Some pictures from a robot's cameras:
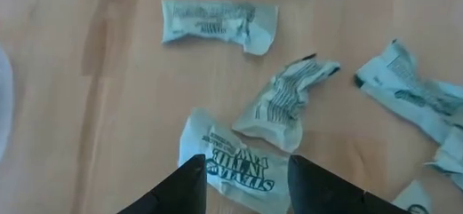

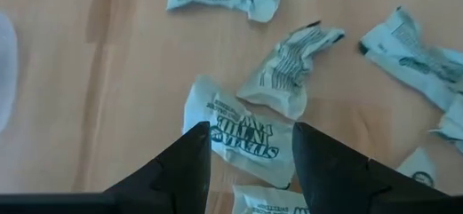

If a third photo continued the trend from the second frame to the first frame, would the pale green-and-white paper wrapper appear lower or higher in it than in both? lower
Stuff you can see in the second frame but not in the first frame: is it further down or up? down
